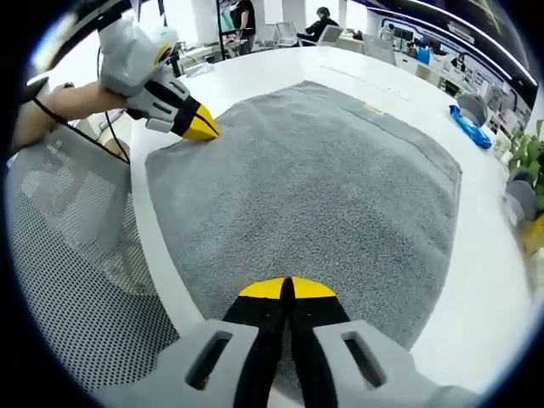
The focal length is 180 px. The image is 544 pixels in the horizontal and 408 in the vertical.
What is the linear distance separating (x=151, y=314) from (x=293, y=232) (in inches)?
5.83

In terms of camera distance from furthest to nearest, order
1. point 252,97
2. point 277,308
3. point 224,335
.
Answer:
1. point 252,97
2. point 277,308
3. point 224,335

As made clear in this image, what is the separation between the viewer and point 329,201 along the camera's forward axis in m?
0.15

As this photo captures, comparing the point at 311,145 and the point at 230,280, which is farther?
the point at 311,145

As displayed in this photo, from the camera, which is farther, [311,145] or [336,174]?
[311,145]

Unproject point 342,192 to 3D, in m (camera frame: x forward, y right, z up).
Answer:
(0.160, 0.055, 0.005)

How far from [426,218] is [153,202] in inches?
11.57

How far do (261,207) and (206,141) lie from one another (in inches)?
5.26

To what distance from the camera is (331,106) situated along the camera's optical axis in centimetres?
26.2

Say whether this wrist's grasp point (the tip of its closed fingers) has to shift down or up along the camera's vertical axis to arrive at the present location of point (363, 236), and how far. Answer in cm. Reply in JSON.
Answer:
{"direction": "up", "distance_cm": 2.3}

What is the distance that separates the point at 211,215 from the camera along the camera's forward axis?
5.96 inches

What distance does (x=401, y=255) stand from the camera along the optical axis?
123mm

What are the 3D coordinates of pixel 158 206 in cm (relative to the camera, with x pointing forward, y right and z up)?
(16.1, -13.4, -0.9)

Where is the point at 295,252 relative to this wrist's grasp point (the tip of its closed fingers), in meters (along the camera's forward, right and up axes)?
(0.003, -0.001, 0.014)

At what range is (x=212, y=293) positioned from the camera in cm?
11.4

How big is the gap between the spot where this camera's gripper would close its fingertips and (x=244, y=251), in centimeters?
4.3

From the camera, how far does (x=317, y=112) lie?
0.812 feet

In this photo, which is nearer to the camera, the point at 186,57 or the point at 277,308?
the point at 277,308

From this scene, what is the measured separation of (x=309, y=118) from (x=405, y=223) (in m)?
0.18

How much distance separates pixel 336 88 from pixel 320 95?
0.215 feet

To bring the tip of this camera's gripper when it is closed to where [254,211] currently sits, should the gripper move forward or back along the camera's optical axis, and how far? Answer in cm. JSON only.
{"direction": "forward", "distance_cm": 2.4}

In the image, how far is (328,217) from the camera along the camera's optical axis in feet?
0.48

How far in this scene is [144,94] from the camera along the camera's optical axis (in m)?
0.13

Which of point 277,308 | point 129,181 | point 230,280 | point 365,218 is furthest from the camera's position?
point 129,181

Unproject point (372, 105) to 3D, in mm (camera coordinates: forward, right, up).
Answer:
(275, 170, 173)

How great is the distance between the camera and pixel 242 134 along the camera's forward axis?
0.712 ft

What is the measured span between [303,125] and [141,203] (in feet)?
0.75
